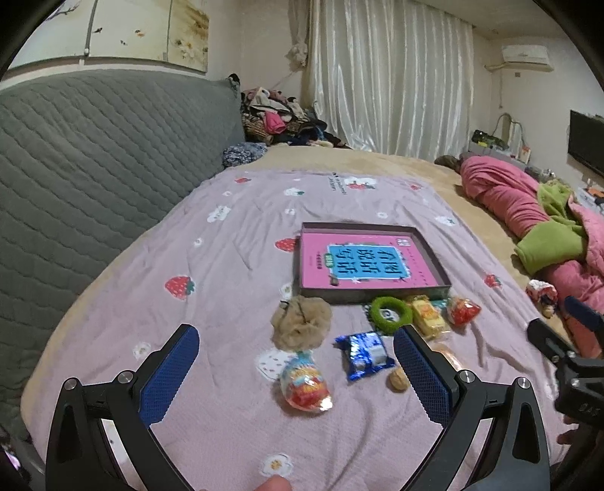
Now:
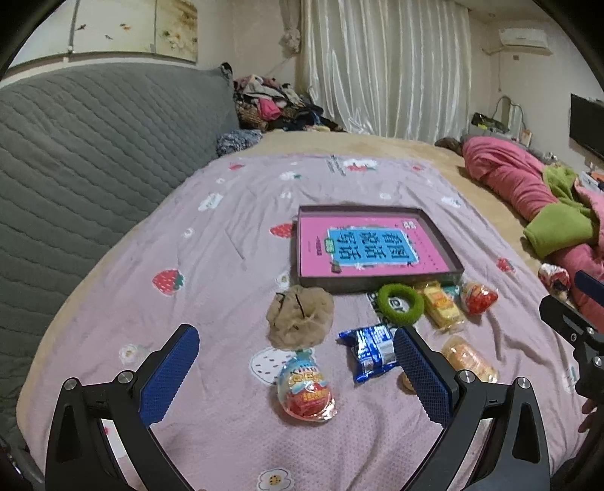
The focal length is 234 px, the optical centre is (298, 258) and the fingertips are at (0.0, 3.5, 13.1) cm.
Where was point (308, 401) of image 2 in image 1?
[307, 393]
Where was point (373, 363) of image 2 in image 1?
[364, 364]
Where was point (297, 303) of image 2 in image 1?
[299, 310]
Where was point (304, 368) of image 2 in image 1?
[305, 364]
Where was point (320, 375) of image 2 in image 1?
[318, 371]
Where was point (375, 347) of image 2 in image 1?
[367, 351]
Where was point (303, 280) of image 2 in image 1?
[304, 290]
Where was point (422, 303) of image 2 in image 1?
[411, 314]
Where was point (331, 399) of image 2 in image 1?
[327, 393]
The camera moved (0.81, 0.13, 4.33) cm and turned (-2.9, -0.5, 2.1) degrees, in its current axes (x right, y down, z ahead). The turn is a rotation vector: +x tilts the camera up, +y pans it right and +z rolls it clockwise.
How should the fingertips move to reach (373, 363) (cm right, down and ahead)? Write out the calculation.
Match in image 1: (364, 364)
Lens distortion: large, but it has little effect on this depth
Without the rotation = (364, 364) rotated by (2.9, 0.5, -2.1) degrees = (368, 348)
Shift in y = 348 - 363 = -15 px
Pixels from centre = 348 - 258 = 90 px
Depth = (focal length * move down - pixels from centre * move ahead) / shift = (234 * 0.13 - 90 * 4.33) / (-15) = (30.42 - 389.7) / (-15) = -359.28 / (-15) = 24.0 cm
Right of the camera ~ 8.7 cm
Down from the camera ~ 12.1 cm
Offset = (right, down, depth) - fingertips = (8.7, 12.1, 24.0) - (0.0, 3.5, 13.1) = (8.7, 8.6, 10.9) cm
If I closed now, would that point be between the fingertips? no
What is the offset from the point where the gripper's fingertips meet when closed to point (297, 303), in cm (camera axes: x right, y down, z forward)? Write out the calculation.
Match in image 1: (299, 310)
Lens distortion: small
Without the rotation = (299, 310) rotated by (2.9, 0.5, -2.1) degrees = (303, 298)
Shift in x = 303 - 297 = 6 px, too small to triangulate
Estimated depth ~ 28.7 cm
Right of the camera = (x - centre x) * depth / focal length = (297 - 298) * 28.7 / 234 = -0.1 cm
Down from the camera = (y - centre y) * depth / focal length = (303 - 258) * 28.7 / 234 = 5.5 cm
Offset = (right, down, depth) - fingertips = (-0.1, 5.5, 28.7) - (0.0, 3.5, 13.1) = (-0.1, 2.0, 15.6) cm
If I closed now, would that point be between the fingertips? no
